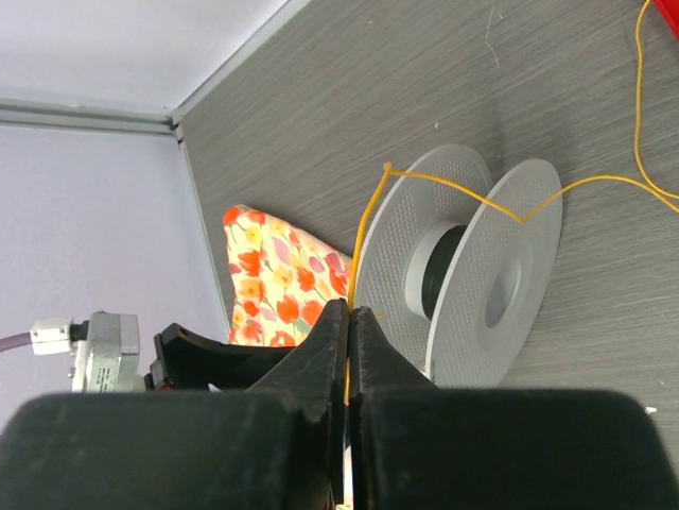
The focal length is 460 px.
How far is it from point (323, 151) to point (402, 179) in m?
0.294

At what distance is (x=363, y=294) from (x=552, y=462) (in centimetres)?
27.7

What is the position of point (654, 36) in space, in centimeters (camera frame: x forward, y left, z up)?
(33.3, -23.7, 16.4)

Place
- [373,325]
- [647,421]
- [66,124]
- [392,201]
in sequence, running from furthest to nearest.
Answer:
[66,124]
[392,201]
[373,325]
[647,421]

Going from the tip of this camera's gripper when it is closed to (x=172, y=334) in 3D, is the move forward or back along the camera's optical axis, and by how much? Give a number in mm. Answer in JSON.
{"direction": "forward", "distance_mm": 168}

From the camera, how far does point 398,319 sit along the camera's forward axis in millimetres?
349

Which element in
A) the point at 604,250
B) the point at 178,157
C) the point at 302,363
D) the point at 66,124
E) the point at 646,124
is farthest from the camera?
the point at 178,157

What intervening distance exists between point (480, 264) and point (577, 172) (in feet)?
0.554

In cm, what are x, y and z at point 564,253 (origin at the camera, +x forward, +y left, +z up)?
(39.7, -20.0, 0.1)

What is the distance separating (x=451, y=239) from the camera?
335 millimetres

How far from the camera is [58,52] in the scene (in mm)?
607

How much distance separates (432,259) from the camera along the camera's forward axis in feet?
1.088

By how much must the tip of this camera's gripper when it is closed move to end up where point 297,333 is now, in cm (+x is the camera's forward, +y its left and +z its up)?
(47.0, 5.9, -8.5)

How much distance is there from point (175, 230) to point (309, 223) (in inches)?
13.72

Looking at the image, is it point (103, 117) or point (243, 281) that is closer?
point (243, 281)

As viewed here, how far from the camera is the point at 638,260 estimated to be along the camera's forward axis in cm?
35.8

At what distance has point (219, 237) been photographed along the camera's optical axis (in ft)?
2.502

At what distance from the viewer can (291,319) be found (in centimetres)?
62.1

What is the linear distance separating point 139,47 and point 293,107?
0.231 m

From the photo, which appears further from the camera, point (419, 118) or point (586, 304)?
point (419, 118)

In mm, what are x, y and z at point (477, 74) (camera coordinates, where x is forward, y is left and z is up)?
(431, -132, 171)

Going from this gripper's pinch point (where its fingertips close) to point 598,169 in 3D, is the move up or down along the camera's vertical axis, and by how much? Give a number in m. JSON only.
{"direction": "up", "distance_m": 0.091}

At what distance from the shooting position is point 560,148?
0.388 metres

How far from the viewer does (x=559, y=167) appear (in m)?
0.391

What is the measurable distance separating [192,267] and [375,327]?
2.578 feet

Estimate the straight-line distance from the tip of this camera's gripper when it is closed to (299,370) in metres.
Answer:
0.059

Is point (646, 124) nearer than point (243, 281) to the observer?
Yes
